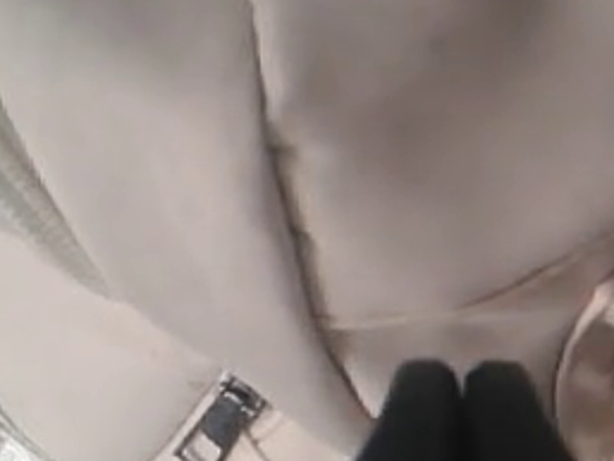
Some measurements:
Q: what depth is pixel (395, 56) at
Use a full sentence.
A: From where the picture was taken, pixel (395, 56) is about 156 mm away.
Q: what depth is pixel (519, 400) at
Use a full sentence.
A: From where the picture was taken, pixel (519, 400) is about 106 mm away.
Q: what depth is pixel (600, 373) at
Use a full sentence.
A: From where the picture was taken, pixel (600, 373) is about 166 mm away.
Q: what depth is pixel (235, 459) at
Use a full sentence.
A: From where the picture was taken, pixel (235, 459) is about 248 mm away.
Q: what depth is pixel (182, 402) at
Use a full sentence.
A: From where the picture was taken, pixel (182, 402) is about 256 mm away.
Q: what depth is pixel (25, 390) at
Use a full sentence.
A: From where the picture was taken, pixel (25, 390) is about 285 mm away.
